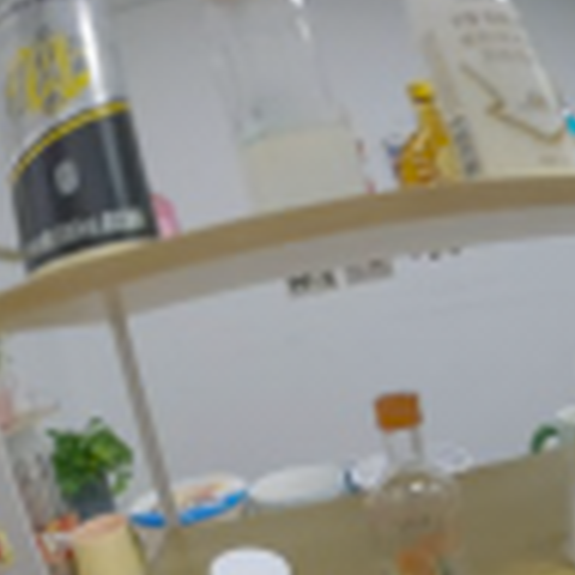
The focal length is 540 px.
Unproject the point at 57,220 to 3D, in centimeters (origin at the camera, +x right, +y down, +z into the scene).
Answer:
(-7.9, -2.7, 17.6)

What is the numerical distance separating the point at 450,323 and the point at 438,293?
0.416ft

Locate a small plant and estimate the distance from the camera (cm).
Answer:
[87, 469], 126.1 cm

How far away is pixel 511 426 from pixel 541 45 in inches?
71.47

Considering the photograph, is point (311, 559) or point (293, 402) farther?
point (293, 402)

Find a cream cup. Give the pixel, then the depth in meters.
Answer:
(105,559), 0.530 meters

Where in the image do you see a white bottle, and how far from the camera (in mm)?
(481, 45), 188 mm

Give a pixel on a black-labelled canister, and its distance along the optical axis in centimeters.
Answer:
(75, 136), 18.0 centimeters

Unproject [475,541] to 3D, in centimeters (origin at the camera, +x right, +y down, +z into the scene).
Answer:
(10.4, 12.8, 24.6)

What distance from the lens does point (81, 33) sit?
187 millimetres

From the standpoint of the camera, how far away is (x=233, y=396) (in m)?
1.987

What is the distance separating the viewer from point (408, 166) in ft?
1.004

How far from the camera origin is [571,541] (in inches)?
7.73

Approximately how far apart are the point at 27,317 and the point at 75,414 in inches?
78.97

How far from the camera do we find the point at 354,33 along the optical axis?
2.093m

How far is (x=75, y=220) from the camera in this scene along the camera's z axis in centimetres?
17.6

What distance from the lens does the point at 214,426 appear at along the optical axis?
1.979 m

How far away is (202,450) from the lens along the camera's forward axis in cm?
197.3

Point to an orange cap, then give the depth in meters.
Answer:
(402,408), 0.191 meters

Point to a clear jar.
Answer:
[287,87]

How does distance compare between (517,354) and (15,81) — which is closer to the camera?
(15,81)

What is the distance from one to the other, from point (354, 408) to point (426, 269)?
0.616 m
